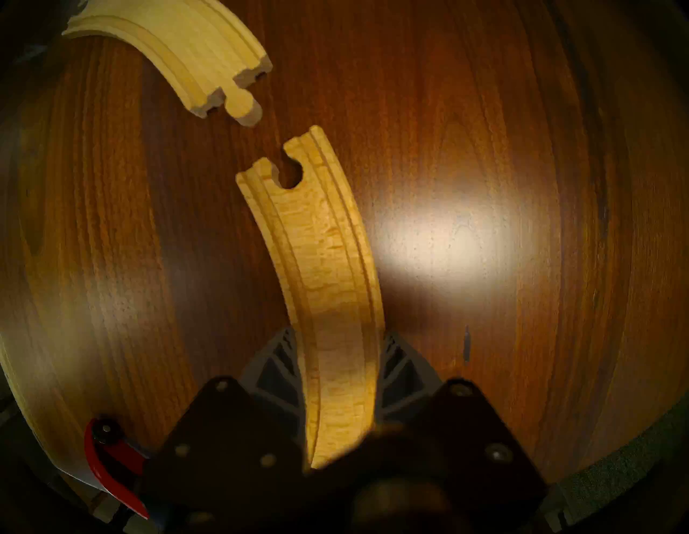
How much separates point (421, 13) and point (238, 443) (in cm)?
17.1

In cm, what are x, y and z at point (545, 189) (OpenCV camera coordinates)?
(9.5, -3.5, 10.8)

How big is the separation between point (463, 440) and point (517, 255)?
9.1 cm

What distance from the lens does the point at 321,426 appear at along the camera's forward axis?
0.374 feet

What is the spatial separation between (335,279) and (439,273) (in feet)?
0.163

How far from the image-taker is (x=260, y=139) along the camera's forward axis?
109 mm

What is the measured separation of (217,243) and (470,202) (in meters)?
0.115

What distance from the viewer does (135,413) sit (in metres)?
0.138

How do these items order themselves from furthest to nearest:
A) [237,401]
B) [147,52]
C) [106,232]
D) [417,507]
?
[106,232]
[147,52]
[237,401]
[417,507]

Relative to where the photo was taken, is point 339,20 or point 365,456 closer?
point 365,456

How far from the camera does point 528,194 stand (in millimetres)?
109

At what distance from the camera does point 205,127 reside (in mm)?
109

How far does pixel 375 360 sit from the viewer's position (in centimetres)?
10.5

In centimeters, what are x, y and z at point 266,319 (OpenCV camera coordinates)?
(-3.5, 2.6, 12.3)

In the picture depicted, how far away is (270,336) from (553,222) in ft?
0.476

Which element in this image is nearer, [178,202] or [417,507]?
[417,507]

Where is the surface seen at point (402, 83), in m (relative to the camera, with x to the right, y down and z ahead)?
(0.026, -0.077, 0.103)

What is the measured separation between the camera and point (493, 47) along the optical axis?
0.321 feet

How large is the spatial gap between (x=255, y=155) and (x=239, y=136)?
0.011 metres

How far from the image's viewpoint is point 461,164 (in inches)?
4.26

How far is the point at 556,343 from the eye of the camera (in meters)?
0.121

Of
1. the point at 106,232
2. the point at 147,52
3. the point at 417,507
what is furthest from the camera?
the point at 106,232
